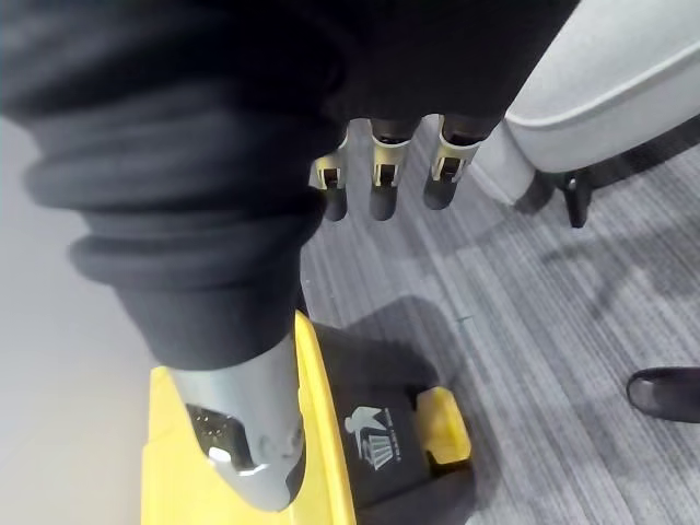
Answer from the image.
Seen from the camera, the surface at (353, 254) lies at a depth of 0.883 meters.
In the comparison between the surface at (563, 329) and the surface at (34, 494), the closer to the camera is the surface at (34, 494).
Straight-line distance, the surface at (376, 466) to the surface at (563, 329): 0.388 meters.
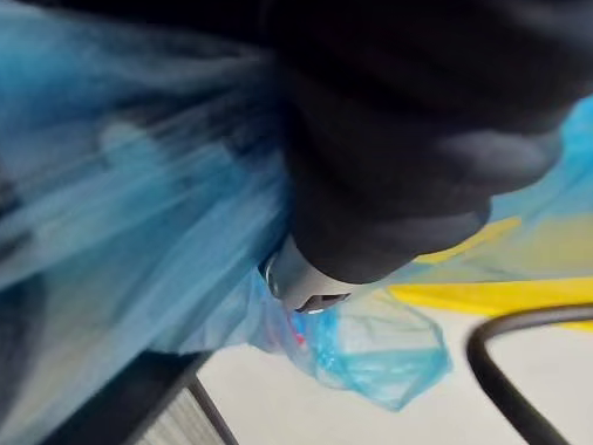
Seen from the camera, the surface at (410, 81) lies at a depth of 0.056 meters.
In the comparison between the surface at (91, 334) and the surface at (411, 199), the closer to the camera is the surface at (411, 199).
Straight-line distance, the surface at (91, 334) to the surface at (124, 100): 0.062 meters.
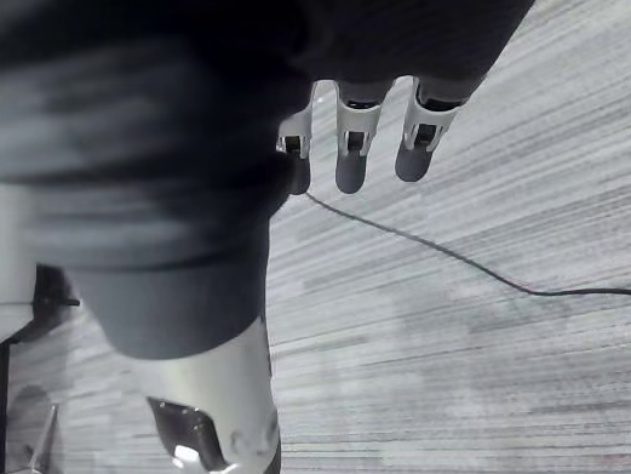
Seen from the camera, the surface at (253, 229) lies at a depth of 0.062 meters.
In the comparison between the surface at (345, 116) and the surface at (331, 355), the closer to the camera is the surface at (345, 116).
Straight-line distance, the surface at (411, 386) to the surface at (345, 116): 0.557 meters.
